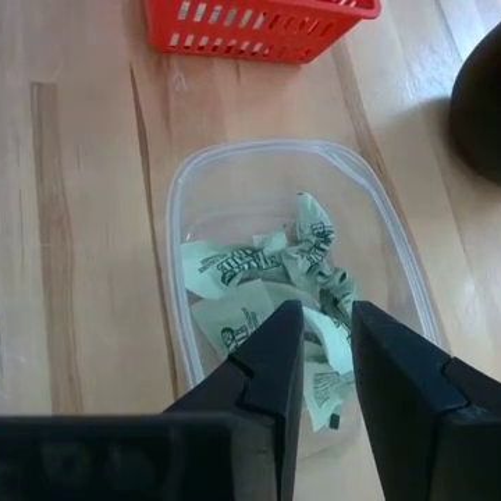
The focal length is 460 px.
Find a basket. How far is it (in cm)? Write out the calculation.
Pixel: (263, 29)
Edges: (149, 31), (347, 31)
Size in the image = 347 - 149 = 198 px
Real size ≈ 9.5 cm
Distance = focal length × real size / size in the image = 460 × 9.5 / 198 = 22.1 cm
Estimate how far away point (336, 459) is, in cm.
19.9
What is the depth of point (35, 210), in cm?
18.4
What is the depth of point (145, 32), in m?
0.229
